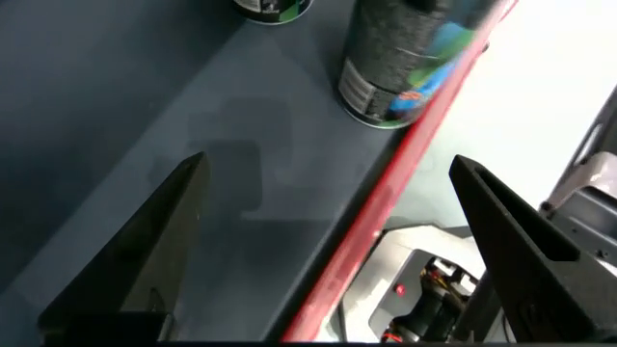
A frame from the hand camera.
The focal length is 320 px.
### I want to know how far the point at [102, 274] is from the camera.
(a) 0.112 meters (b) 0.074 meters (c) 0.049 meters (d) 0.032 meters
(b)

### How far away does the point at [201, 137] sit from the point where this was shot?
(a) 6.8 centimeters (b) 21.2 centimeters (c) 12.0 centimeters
(b)

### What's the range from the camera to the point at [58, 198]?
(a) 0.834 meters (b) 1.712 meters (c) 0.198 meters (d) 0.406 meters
(c)

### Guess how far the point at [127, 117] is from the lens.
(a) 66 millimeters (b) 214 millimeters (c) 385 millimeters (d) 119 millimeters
(b)

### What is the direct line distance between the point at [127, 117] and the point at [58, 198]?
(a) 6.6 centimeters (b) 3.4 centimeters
(a)

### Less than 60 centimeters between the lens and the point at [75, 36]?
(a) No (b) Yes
(b)

